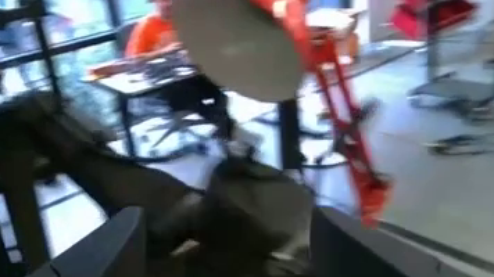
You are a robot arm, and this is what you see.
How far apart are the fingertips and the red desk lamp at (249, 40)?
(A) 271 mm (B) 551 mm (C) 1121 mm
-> (A) 271 mm
